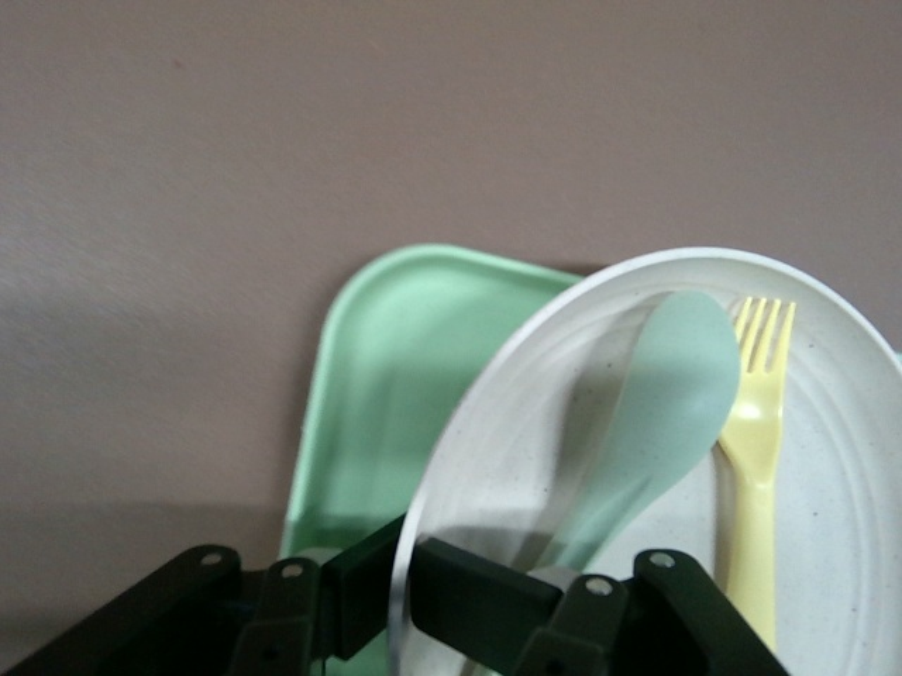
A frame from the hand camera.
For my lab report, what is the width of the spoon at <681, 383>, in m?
0.026
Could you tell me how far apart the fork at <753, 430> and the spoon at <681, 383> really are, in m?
0.032
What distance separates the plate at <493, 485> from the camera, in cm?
14.8
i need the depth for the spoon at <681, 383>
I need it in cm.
15.0
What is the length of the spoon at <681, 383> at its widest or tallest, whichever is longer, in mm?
71
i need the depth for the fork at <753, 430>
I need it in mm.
161
